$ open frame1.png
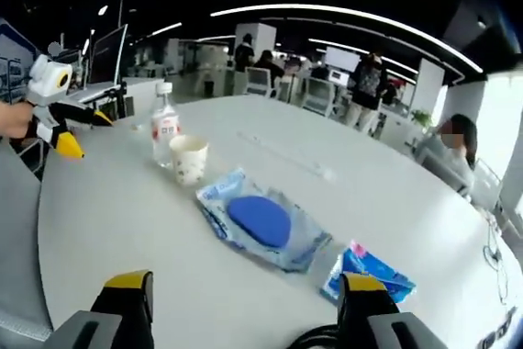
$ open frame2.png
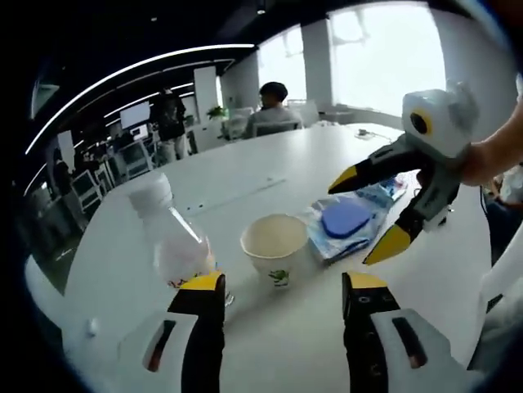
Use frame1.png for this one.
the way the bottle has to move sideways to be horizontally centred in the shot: right.
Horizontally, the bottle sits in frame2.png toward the left.
